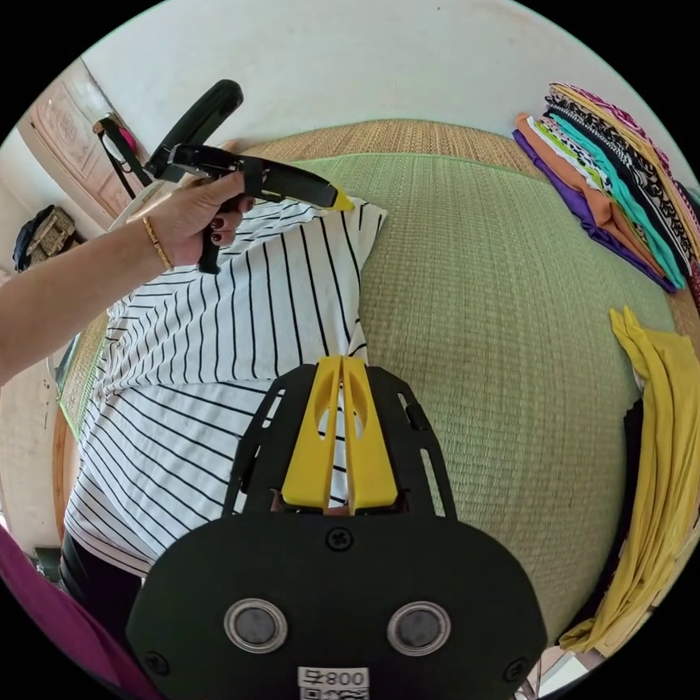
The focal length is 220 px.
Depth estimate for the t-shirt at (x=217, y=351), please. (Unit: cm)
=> 24.5 centimetres
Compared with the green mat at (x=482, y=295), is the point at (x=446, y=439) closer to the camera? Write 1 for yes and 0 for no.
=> 1
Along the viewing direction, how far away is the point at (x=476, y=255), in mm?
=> 239 millimetres
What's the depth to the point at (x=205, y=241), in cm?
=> 19.2 centimetres
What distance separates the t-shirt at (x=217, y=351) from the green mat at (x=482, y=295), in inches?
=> 12.3 inches
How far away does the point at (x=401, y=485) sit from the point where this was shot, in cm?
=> 6.0 centimetres
